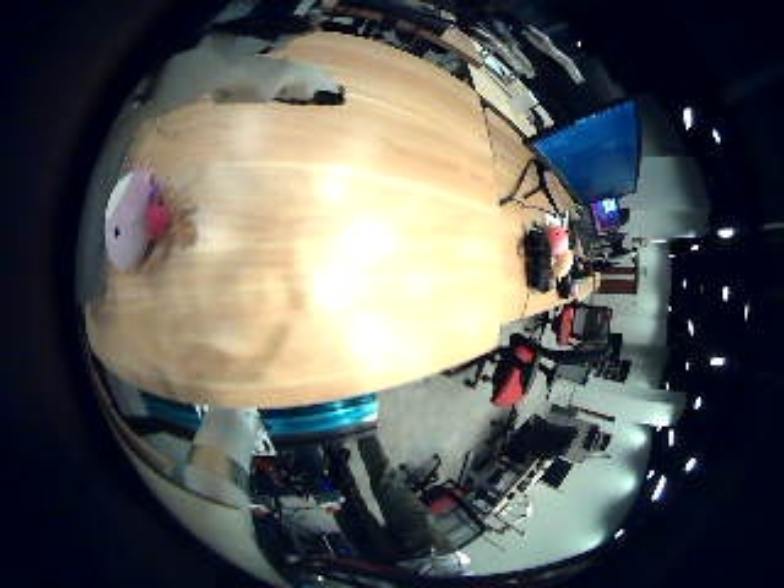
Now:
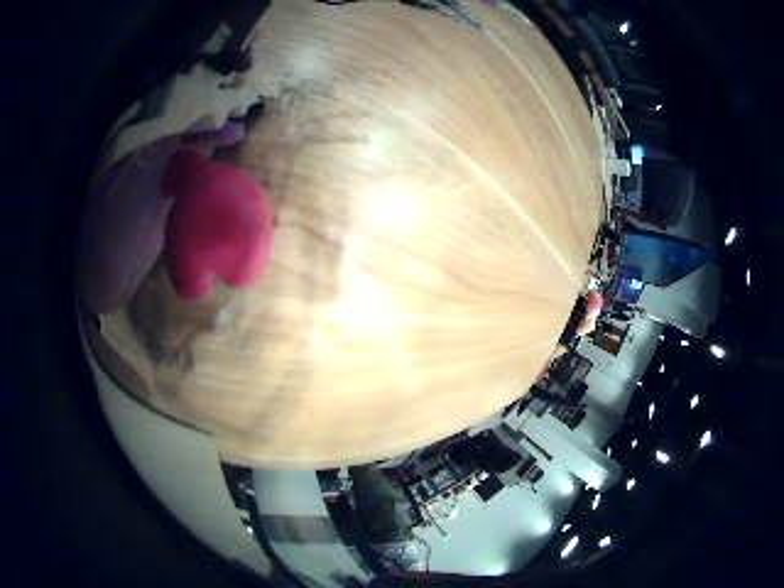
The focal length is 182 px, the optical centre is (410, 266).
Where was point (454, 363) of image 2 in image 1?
[282, 274]
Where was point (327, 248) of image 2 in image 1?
[198, 212]
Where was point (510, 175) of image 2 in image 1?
[279, 149]
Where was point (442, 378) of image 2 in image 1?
[277, 288]
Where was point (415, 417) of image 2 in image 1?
[278, 336]
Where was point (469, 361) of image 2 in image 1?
[300, 273]
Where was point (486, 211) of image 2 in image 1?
[263, 173]
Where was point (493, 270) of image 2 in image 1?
[283, 200]
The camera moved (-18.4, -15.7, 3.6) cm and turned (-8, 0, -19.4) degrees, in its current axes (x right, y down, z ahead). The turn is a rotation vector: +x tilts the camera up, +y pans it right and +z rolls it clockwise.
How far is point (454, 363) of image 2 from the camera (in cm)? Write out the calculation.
Match in image 1: (282, 274)
Lens distortion: too large to triangulate
Depth by eye ≈ 15.3 cm
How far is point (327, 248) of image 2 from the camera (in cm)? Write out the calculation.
Match in image 1: (198, 212)
Lens distortion: too large to triangulate
Depth by eye ≈ 7.7 cm
